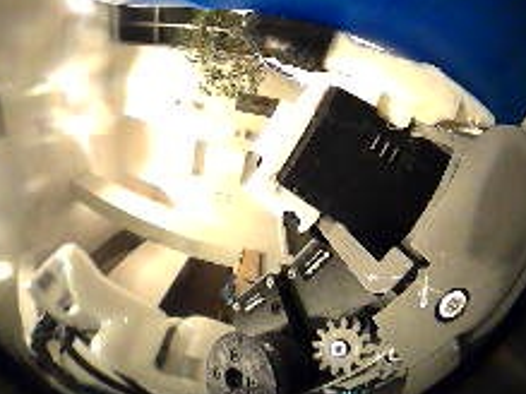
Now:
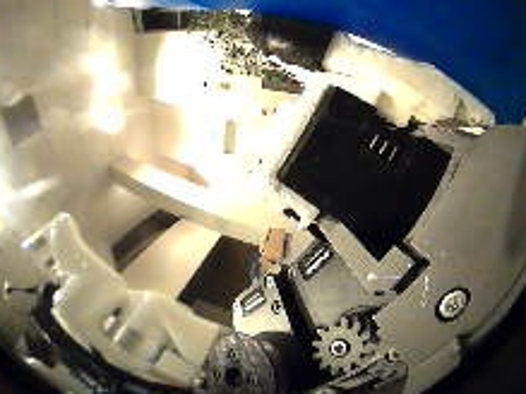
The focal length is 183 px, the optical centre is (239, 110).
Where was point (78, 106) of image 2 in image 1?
[46, 113]
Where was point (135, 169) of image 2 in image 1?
[99, 186]
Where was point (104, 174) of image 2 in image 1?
[66, 190]
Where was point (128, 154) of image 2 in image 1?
[92, 171]
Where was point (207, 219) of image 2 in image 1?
[176, 241]
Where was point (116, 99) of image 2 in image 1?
[86, 110]
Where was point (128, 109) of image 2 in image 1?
[97, 122]
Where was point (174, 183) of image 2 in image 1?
[140, 203]
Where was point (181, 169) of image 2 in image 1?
[146, 189]
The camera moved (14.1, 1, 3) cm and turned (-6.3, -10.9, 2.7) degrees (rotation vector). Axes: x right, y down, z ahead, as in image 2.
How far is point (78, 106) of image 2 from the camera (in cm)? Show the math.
Same point in image 1: (46, 113)
Lens distortion: too large to triangulate
Estimated depth ≈ 269.9 cm
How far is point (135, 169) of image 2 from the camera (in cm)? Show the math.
Same point in image 1: (99, 186)
Lens distortion: too large to triangulate
Estimated depth ≈ 359.0 cm
